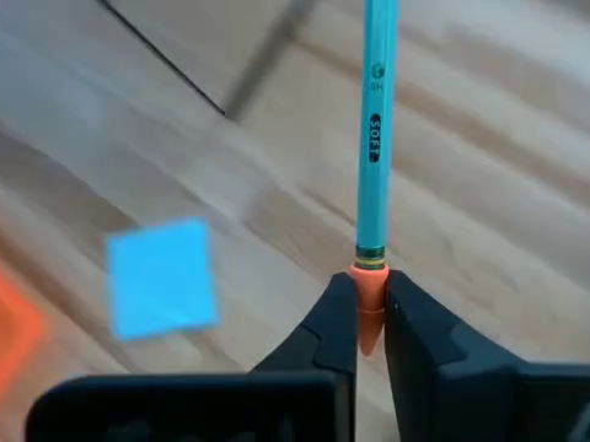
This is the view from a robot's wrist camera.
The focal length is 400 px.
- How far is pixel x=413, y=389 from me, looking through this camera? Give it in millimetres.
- 67 millimetres.
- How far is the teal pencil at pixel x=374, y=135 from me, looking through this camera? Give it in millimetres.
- 92 millimetres.
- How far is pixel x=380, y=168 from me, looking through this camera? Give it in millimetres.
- 93 millimetres.
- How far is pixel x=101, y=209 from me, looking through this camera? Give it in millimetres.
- 329 millimetres.
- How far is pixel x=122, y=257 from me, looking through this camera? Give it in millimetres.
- 315 millimetres.
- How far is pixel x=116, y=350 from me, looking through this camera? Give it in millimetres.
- 304 millimetres.
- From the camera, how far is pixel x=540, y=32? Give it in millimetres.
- 267 millimetres.
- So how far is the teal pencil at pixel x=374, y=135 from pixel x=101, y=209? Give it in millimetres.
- 293 millimetres.
